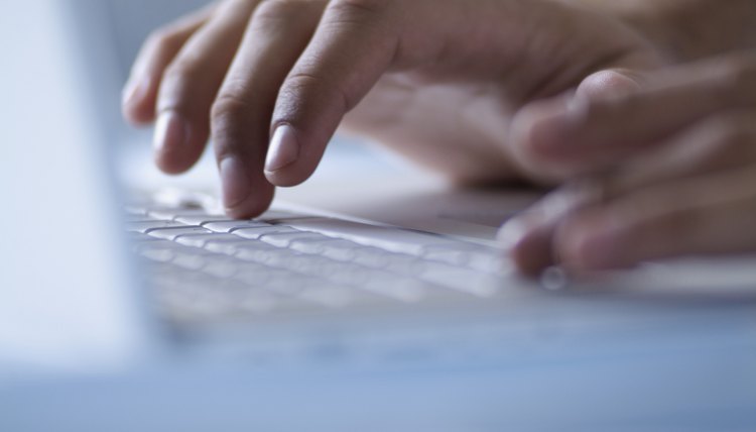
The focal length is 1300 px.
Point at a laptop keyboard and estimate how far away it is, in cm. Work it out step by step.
Position in the image: (297, 263)
Edge pixels: (134, 251), (503, 273)
Apparent size = sqrt((503 - 134)**2 + (273 - 251)**2) = 370 px
True size ~ 11.0 cm
Depth = focal length * true size / apparent size = 1300 * 11.0 / 370 = 38.6 cm
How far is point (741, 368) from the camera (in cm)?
41.4
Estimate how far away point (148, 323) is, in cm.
33.2
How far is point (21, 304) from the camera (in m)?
0.372
